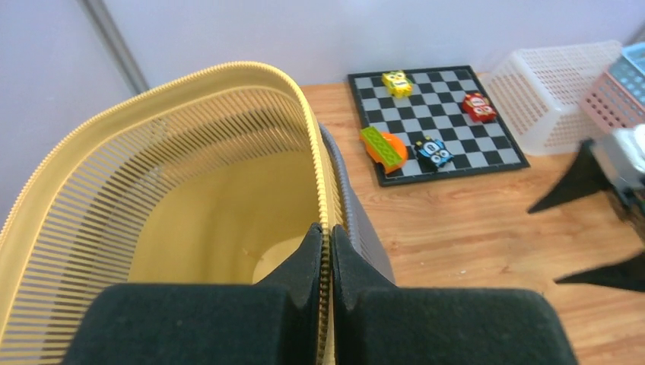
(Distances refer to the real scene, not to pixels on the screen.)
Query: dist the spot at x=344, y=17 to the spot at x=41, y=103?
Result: 530mm
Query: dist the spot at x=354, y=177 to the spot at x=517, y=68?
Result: 443mm
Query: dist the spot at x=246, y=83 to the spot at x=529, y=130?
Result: 681mm
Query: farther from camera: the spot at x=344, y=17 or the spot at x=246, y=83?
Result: The spot at x=344, y=17
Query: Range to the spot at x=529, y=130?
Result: 694mm
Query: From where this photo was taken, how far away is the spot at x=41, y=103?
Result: 426mm
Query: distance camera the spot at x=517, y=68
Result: 717mm
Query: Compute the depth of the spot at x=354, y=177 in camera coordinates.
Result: 655mm
